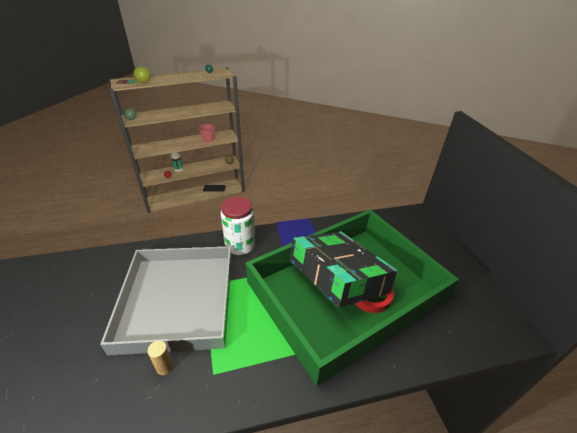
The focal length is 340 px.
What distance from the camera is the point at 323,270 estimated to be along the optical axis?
2.432ft

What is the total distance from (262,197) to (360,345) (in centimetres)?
160.5

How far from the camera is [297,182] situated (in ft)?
7.646

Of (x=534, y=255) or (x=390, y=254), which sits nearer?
(x=534, y=255)

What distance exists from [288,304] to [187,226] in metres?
1.301

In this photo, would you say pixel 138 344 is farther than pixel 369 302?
No

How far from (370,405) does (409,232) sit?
2.243 ft

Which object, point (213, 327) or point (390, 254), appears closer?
point (213, 327)

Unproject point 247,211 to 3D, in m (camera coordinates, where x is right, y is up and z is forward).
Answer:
(-0.103, 0.012, 0.850)

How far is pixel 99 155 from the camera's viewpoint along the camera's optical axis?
2546mm

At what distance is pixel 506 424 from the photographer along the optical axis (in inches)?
47.19

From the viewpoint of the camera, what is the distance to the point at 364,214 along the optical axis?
0.958 meters

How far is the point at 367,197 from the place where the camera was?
222.1 centimetres

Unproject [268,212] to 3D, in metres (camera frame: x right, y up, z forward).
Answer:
(-0.125, 0.025, 2.075)

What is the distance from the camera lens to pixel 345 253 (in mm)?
800

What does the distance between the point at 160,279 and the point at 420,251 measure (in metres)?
0.661

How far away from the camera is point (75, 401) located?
633 millimetres

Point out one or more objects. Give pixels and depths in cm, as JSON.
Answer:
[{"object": "tile", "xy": [294, 229], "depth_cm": 101.0}, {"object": "box", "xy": [342, 268], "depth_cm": 73.4}, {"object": "jar", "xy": [238, 225], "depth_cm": 85.4}, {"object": "cylinder", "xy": [160, 357], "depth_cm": 63.6}]
